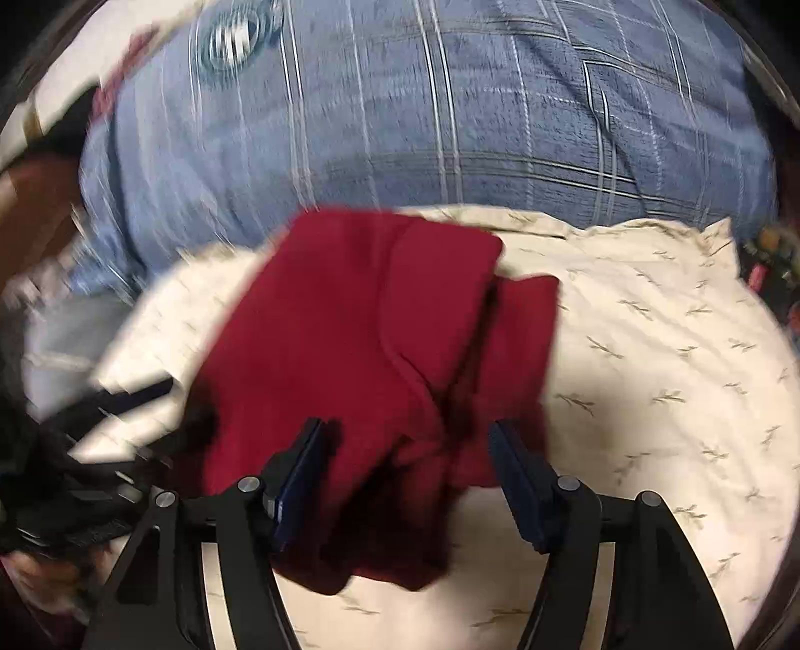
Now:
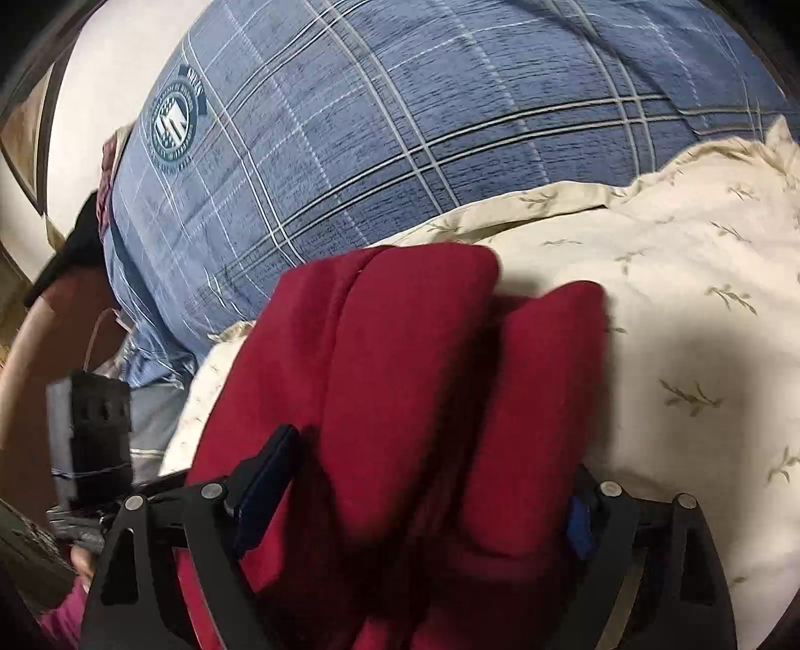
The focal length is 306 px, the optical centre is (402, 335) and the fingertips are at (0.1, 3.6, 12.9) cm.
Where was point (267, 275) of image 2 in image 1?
[274, 210]
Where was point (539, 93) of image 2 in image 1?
[551, 151]
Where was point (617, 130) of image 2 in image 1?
[591, 193]
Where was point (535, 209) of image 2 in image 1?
[516, 225]
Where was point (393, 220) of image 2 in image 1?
[407, 198]
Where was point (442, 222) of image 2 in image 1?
[449, 212]
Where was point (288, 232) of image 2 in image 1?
[313, 179]
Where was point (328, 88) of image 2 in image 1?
[399, 78]
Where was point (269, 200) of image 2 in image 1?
[305, 146]
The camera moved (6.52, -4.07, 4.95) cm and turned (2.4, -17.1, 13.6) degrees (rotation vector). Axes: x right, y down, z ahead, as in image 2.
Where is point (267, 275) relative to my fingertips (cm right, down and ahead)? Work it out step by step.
Match in image 1: (274, 210)
Lens distortion: too large to triangulate
Estimated depth ~ 30.1 cm
Right of the camera ~ -14.5 cm
Down from the camera ~ -6.4 cm
From the fingertips = (right, down, depth) - fingertips = (-14.5, -6.4, 30.1) - (0.1, 3.6, 12.9) = (-14.6, -10.0, 17.2) cm
If I closed now, would that point be between the fingertips? no
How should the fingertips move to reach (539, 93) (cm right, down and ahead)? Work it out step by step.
Match in image 1: (551, 151)
Lens distortion: too large to triangulate
Estimated depth ~ 13.2 cm
Right of the camera ~ 8.6 cm
Down from the camera ~ -15.2 cm
From the fingertips = (right, down, depth) - fingertips = (8.6, -15.2, 13.2) - (0.1, 3.6, 12.9) = (8.5, -18.8, 0.3) cm
If I closed now, would that point be between the fingertips? no
